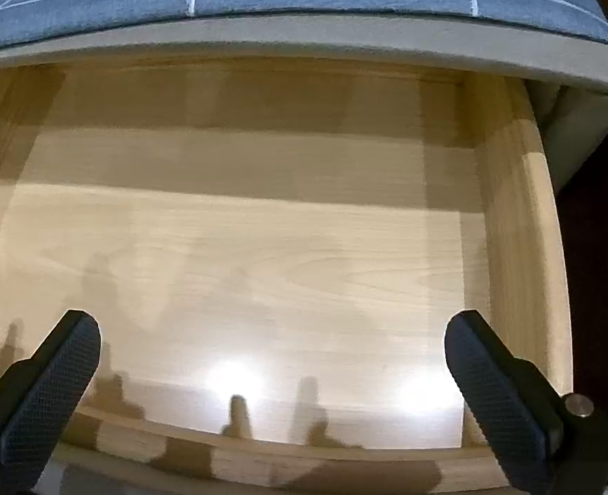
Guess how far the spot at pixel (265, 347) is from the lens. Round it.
10 inches.

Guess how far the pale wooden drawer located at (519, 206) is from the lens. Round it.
9 inches.

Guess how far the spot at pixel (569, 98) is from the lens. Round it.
8 inches.

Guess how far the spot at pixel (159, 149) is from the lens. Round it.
12 inches.

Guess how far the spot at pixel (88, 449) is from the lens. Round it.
6 inches.

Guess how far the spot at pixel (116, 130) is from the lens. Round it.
12 inches.

